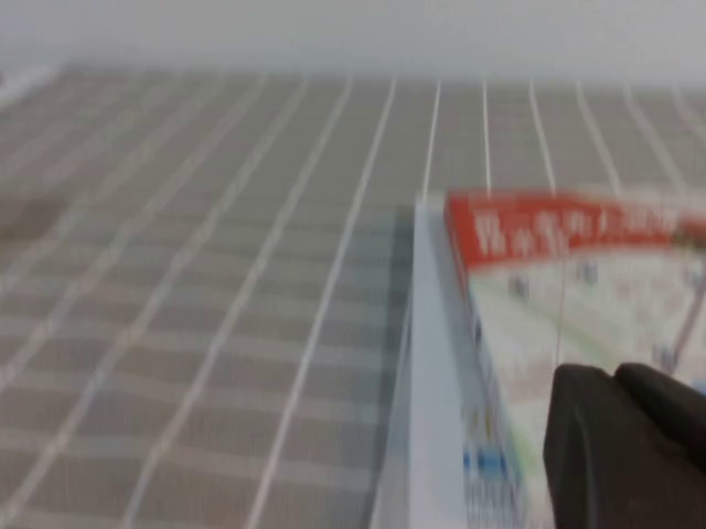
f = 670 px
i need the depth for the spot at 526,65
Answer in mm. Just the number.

658

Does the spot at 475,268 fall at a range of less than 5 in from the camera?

No

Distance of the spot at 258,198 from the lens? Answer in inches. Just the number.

18.5

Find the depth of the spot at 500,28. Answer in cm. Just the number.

64.1

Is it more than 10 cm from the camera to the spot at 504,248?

Yes

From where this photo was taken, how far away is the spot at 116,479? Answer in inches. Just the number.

10.7

